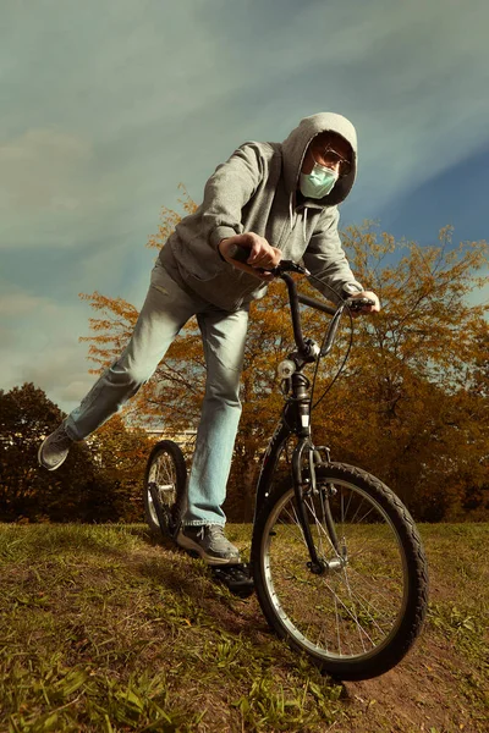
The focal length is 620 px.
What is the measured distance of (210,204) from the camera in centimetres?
295

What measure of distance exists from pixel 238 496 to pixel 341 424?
4.52m

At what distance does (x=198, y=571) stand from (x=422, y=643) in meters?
1.20

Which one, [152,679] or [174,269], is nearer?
[152,679]

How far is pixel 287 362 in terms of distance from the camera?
9.61ft

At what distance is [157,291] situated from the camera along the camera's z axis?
3473mm

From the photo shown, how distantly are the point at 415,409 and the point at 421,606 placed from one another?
1260cm

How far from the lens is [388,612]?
2.88 metres

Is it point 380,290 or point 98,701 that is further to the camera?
point 380,290

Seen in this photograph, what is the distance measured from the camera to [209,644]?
250cm

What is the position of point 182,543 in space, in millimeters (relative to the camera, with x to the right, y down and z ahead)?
(-358, 1026, 3600)

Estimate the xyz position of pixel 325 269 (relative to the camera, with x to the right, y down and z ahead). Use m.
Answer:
(0.49, -0.59, 3.74)

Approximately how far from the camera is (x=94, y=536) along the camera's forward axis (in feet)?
12.8

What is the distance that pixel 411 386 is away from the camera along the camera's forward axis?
1438 centimetres

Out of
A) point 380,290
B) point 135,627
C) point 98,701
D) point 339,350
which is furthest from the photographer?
point 380,290

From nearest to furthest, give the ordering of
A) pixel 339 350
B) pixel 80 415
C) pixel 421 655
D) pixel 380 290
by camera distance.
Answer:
1. pixel 421 655
2. pixel 80 415
3. pixel 339 350
4. pixel 380 290

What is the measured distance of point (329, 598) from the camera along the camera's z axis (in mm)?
2992

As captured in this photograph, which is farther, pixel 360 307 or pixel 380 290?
pixel 380 290

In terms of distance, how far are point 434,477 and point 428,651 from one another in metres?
12.7

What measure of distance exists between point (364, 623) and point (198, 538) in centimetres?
101

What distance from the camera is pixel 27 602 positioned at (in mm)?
2660

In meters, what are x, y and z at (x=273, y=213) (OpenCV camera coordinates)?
(0.16, -0.85, 3.42)

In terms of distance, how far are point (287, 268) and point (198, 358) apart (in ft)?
37.8
